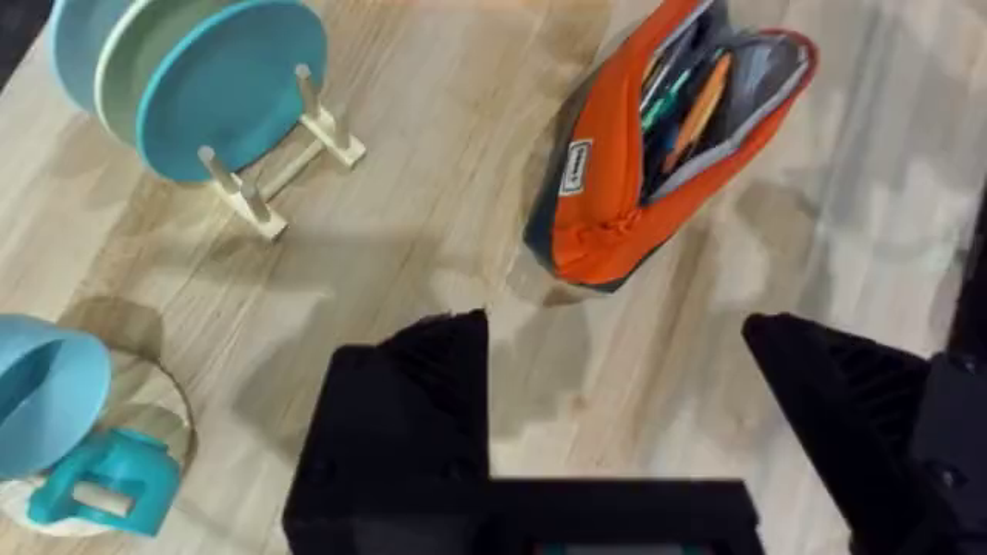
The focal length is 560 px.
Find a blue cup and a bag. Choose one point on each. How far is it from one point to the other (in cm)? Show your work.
Blue cup: pixel (56, 407), depth ≈ 22.7 cm
Bag: pixel (609, 170), depth ≈ 32.3 cm
Offset across the image ≈ 27.0 cm
Depth offset = 32.3 - 22.7 = 9.6 cm
Distance = √(offset across the image² + depth offset²) = √(27.0² + 9.6²) = 28.7 cm
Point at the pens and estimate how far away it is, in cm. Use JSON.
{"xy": [671, 102], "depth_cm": 39.2}
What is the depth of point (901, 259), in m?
0.475
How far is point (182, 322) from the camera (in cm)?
33.3
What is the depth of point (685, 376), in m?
0.413
